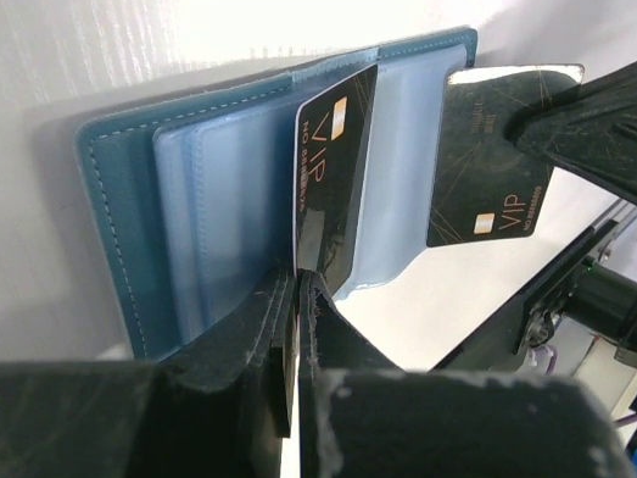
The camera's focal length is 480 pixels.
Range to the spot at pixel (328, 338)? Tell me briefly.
About 8.9 centimetres from the camera.

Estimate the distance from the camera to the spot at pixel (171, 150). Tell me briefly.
Roughly 11.0 centimetres from the viewpoint.

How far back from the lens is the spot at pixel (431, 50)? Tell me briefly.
Maybe 17.1 centimetres.

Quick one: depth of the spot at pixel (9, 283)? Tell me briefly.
Around 10.8 centimetres.

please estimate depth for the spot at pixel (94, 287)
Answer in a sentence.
The camera is 12.4 centimetres from the spot at pixel (94, 287).

